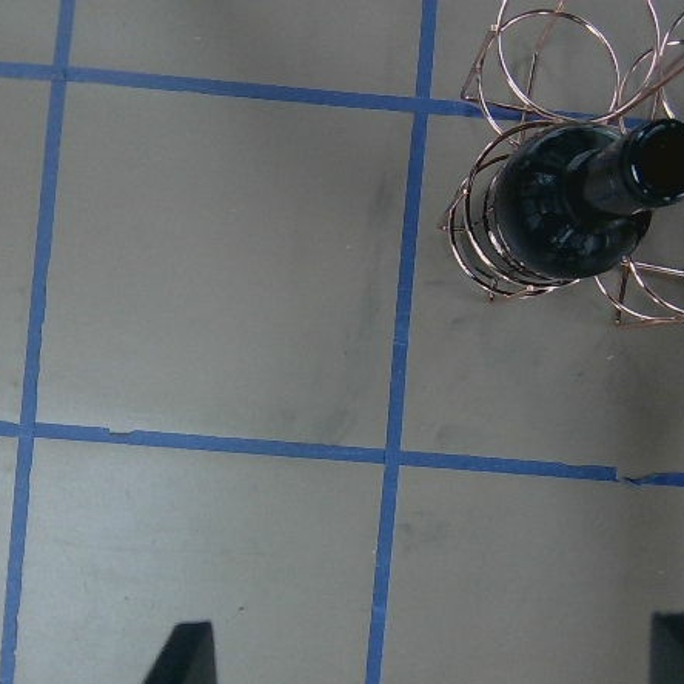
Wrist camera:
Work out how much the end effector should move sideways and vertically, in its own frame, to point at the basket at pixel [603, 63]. 14.1 centimetres to the right, then 23.4 centimetres up
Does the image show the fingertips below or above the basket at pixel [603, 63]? below
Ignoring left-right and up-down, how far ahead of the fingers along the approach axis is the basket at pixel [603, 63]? roughly 34.3 centimetres
